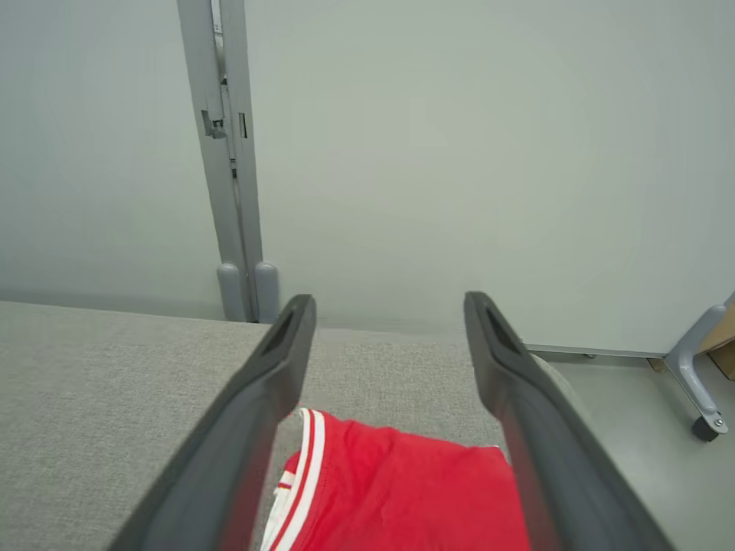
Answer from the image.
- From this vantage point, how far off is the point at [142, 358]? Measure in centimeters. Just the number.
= 33.4
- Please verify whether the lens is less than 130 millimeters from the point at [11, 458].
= no
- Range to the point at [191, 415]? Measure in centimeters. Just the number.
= 29.2
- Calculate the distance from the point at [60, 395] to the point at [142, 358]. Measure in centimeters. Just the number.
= 6.2
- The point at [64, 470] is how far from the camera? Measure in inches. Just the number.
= 9.8
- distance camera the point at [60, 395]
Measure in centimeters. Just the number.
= 29.2
